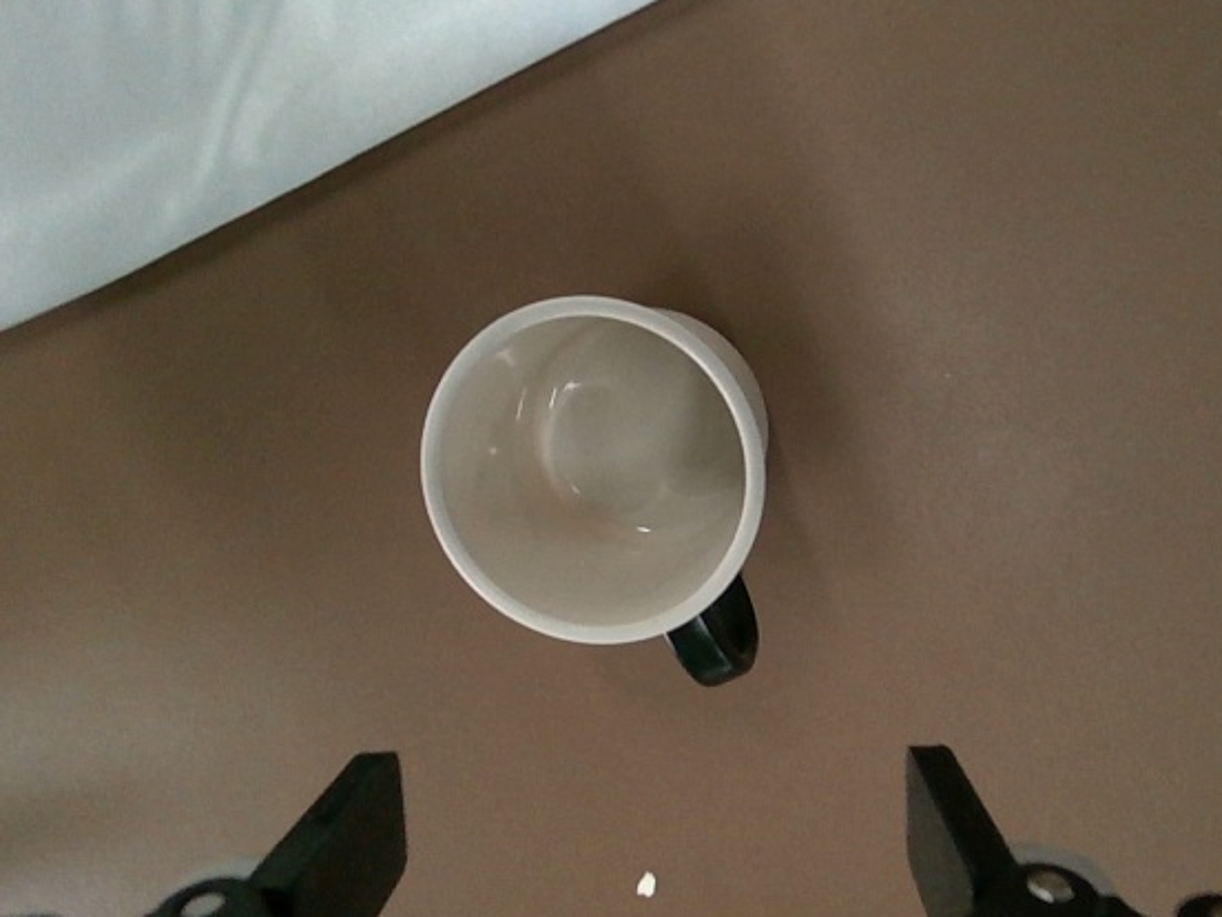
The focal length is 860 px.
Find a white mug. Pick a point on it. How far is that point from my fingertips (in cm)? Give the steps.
Where the fingertips would meet: at (657, 760), depth ≈ 16.4 cm
White mug: at (596, 468), depth ≈ 32.2 cm
Ahead = object depth - fingertip depth = 32.2 - 16.4 = 15.8 cm
Right of the fingertips ≈ -3.3 cm
Down from the fingertips ≈ -5.2 cm
Total distance = √(ahead² + right² + down²) = √(15.8² + (-3.3)² + (-5.2)²) = 17.0 cm
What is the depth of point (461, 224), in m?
0.32
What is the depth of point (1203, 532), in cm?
30.2
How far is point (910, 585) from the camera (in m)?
0.32
